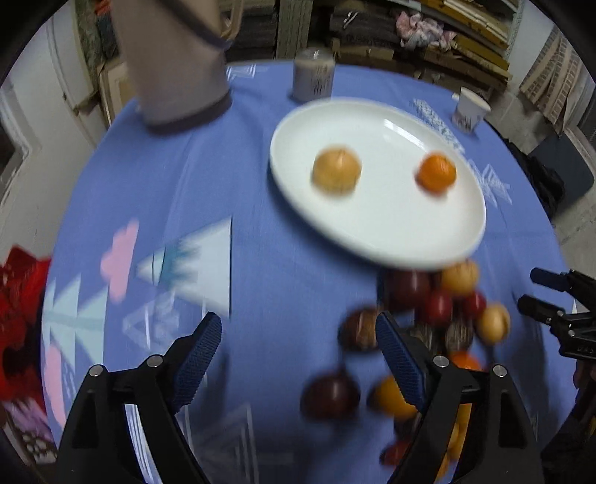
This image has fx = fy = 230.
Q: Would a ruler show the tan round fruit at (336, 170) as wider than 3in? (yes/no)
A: No
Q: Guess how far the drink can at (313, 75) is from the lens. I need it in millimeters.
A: About 257mm
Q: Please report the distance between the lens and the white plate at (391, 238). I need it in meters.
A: About 0.197m
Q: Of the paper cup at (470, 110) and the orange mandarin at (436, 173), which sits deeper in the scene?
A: The paper cup
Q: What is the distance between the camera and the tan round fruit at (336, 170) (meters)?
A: About 0.189m
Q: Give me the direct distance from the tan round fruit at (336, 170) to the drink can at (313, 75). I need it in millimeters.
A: About 198mm
